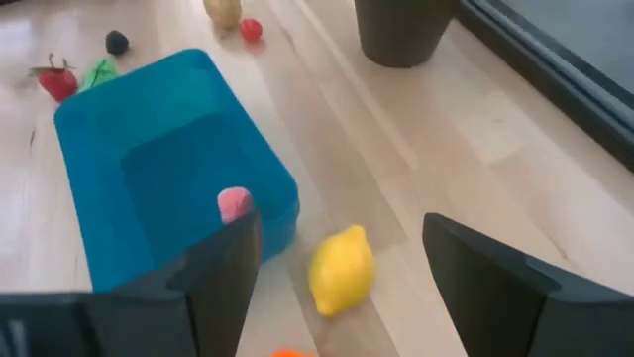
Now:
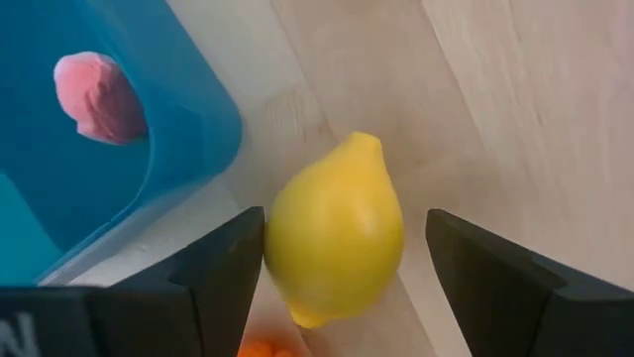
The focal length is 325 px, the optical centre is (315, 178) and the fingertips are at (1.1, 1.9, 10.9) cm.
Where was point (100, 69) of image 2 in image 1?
[244, 194]
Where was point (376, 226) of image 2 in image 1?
[363, 265]
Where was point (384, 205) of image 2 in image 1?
[366, 256]
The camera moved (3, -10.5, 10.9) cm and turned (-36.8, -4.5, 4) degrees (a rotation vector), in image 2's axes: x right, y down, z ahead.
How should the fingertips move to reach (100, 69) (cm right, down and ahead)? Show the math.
In image 1: (244, 194)
Lens distortion: small
Corrected for the turn = (244, 194) rotated by (36.8, 4.5, -4) degrees = (253, -34)
Disparity in x = 253 - 100 = 153 px
Pixels from centre = 253 - 315 = -62 px
Depth = (focal length * move right - pixels from centre * move ahead) / disparity = (325 * 3 - (-62) * 10.9) / 153 = (975 - (-675.8)) / 153 = 1650.8 / 153 = 10.8 cm
Right of the camera = (x - centre x) * depth / focal length = (100 - 315) * 10.8 / 325 = -7.1 cm
Down from the camera = (y - centre y) * depth / focal length = (69 - 178) * 10.8 / 325 = -3.6 cm
Offset = (right, down, depth) - fingertips = (-7.1, -3.6, 10.8) - (1.1, 1.9, 10.9) = (-8.2, -5.5, -0.1) cm
Is that point where the fingertips would close? no
